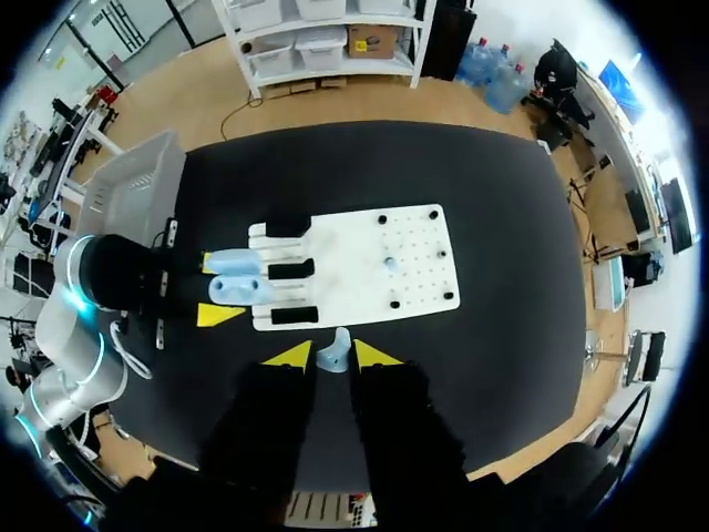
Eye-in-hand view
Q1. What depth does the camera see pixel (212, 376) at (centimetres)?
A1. Roughly 29.9 centimetres from the viewpoint.

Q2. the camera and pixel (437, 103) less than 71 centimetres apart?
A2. No

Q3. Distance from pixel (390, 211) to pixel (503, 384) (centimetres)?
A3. My estimate is 34.1 centimetres.

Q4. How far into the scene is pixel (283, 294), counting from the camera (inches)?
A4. It's roughly 12.5 inches from the lens.

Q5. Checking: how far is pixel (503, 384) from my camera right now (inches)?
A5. Approximately 10.7 inches.

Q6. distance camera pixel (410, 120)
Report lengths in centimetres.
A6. Roughly 124.9 centimetres.

